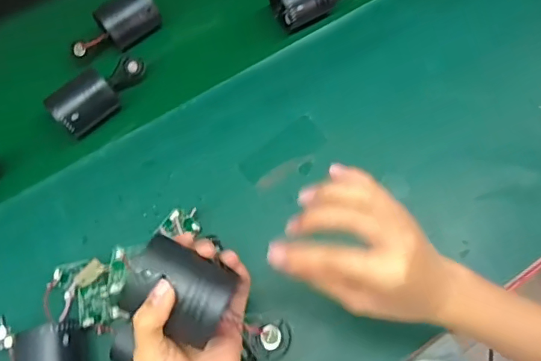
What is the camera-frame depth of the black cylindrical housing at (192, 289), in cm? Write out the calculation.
Edge pixels: (127, 257), (229, 307)
Physical span parallel to the image plane: about 7.5 cm
Span in the image = sqrt((229 - 127)^2 + (307 - 257)^2) = 114 px
Focal length: about 470 px
Depth = focal length * physical span / span in the image = 470 * 7.5 / 114 = 30.9 cm
